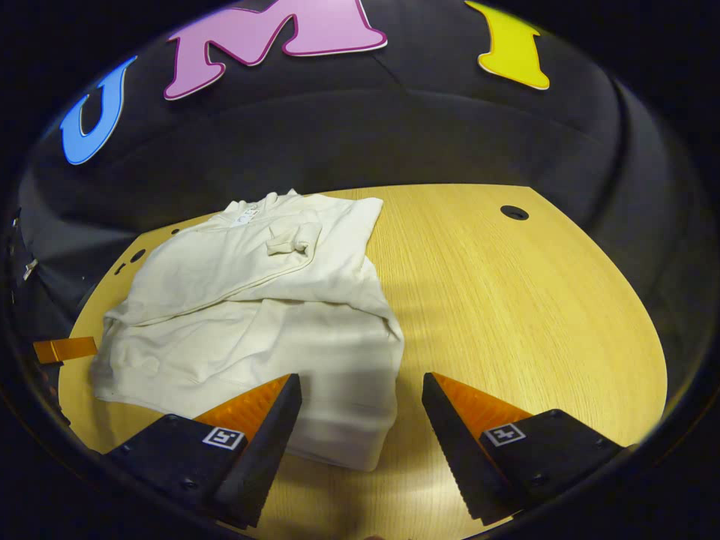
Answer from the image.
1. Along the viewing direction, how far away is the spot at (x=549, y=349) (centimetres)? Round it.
18 centimetres.
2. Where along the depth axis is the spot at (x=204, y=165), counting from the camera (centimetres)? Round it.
38 centimetres.
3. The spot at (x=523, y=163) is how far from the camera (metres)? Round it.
0.39 metres.
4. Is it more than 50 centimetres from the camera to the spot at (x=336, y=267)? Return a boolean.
False
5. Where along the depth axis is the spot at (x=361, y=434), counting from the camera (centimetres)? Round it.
14 centimetres.
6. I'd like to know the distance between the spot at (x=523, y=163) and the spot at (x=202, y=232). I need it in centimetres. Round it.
70 centimetres.
